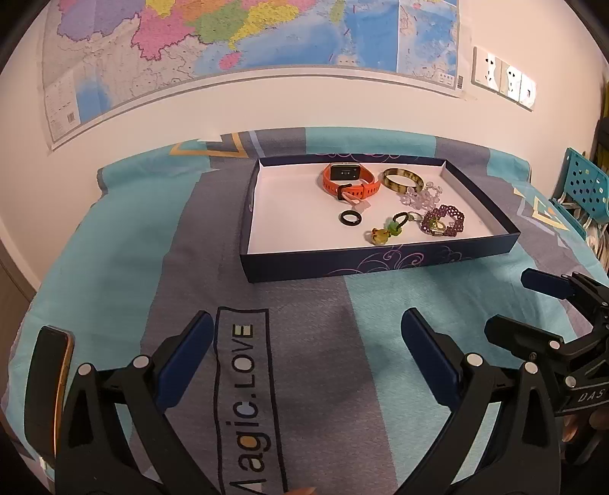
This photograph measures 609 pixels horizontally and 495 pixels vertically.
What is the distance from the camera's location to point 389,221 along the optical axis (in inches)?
9.51

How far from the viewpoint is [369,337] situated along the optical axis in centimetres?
15.1

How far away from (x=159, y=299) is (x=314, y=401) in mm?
149

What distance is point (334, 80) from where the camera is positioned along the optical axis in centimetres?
31.2

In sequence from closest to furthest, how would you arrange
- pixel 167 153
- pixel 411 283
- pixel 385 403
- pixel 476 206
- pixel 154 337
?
pixel 385 403, pixel 154 337, pixel 411 283, pixel 476 206, pixel 167 153

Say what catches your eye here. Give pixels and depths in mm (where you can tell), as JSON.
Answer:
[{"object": "clear beaded bracelet", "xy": [421, 196]}, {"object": "shallow dark-blue box lid", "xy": [381, 263], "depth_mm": 184}, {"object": "blanket-covered tabletop", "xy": [305, 324], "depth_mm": 160}, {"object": "map", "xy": [247, 38]}]

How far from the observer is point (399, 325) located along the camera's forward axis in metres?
0.156

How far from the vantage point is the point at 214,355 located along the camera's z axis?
13.9 centimetres

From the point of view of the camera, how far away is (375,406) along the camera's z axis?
4.51 inches

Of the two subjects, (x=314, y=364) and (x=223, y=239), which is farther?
(x=223, y=239)

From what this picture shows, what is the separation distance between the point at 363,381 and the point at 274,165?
0.907 ft

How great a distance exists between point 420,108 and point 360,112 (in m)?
0.121

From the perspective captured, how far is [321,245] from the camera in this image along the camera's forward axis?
216 mm

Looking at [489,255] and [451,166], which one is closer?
[489,255]

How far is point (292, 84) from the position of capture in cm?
31.3

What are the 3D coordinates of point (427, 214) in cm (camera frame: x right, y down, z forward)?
(13.5, -3.4, 23.5)

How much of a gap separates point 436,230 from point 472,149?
33.0cm

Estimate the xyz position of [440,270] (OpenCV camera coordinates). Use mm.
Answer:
(125, 23, 192)
